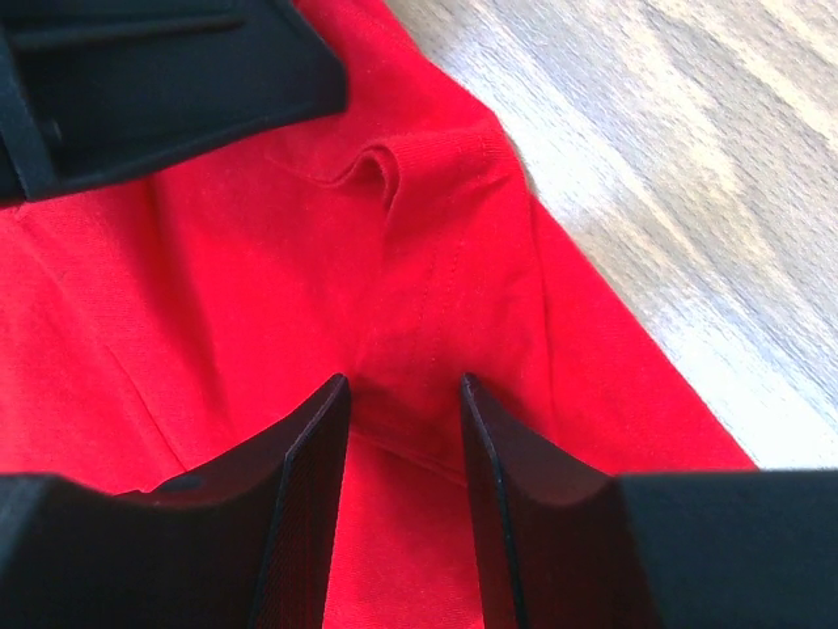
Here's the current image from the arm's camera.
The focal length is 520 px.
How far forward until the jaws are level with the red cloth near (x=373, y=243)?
The approach depth from the fingertips to the red cloth near (x=373, y=243) is about 0.030 meters.

